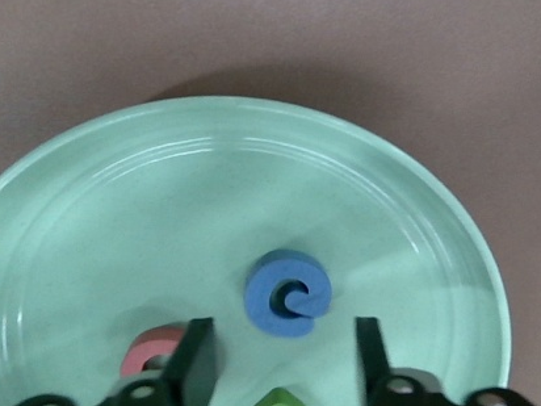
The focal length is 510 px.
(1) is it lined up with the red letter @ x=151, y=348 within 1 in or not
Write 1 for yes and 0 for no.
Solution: 0
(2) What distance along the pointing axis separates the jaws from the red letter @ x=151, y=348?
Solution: 2.2 cm
